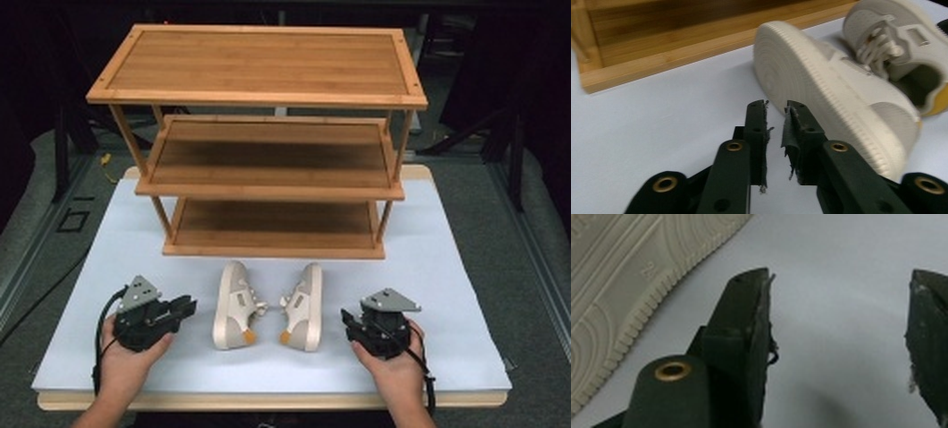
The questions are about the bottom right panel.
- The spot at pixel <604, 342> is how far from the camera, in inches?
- 5.2 in
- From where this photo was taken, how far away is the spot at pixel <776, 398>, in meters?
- 0.133 m
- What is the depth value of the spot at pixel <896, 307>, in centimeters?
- 14.3 cm
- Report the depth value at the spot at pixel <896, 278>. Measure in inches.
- 5.8 in
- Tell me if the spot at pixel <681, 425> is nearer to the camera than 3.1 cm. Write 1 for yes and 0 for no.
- 0
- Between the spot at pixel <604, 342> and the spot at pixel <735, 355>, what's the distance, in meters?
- 0.072 m
